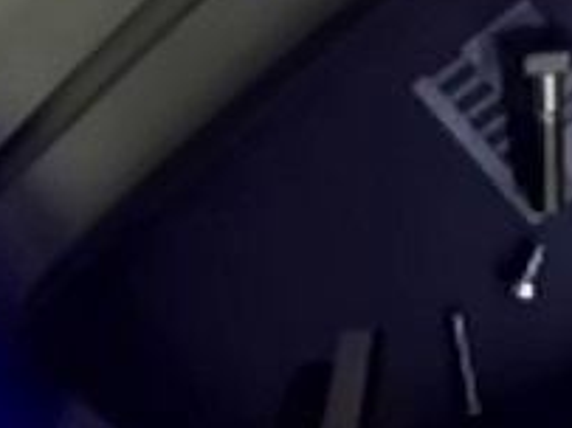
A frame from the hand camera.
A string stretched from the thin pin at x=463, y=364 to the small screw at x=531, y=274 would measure 34 mm.
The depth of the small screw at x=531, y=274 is 278 mm.
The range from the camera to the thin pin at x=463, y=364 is 294 mm.
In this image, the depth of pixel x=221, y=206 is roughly 285 mm.
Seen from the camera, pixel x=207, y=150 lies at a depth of 253 mm.
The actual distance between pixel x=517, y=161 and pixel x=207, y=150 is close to 78 mm.
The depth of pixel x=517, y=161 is 268 mm.
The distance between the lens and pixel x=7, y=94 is 282 mm.
